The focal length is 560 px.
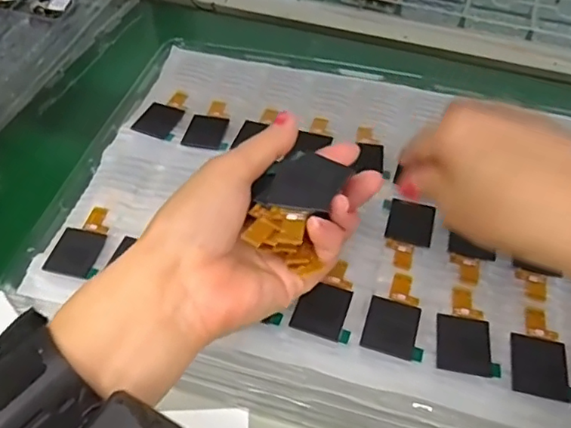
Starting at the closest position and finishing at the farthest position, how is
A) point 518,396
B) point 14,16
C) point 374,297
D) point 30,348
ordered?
point 30,348, point 518,396, point 374,297, point 14,16

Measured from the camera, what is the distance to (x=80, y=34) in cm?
57.2

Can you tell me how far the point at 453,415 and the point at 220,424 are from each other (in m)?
0.144

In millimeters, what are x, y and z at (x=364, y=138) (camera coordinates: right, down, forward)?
(57, -54, 407)

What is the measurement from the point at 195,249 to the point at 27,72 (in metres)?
0.391

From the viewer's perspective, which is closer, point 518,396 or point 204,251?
point 204,251

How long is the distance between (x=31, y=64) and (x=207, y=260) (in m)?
0.398

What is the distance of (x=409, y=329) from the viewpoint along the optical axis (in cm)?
30.7

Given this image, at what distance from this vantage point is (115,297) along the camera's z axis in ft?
0.730

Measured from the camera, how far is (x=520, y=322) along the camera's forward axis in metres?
0.312

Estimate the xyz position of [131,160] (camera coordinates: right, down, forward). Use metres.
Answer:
(-0.109, -0.038, 0.393)

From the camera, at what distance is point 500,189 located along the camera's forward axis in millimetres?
238

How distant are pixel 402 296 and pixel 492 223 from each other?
9.2cm

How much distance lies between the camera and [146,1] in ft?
2.201

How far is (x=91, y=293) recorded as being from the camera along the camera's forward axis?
0.737 feet

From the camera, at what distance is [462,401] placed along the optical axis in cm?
29.1

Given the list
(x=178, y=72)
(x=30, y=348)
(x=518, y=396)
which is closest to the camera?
(x=30, y=348)

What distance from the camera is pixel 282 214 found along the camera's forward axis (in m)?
0.253

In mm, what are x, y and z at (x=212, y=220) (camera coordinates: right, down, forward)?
(-30, 3, 235)

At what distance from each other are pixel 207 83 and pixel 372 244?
197mm

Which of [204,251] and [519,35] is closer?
[204,251]

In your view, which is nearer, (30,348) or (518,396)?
(30,348)

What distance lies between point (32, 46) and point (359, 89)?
32.7 centimetres
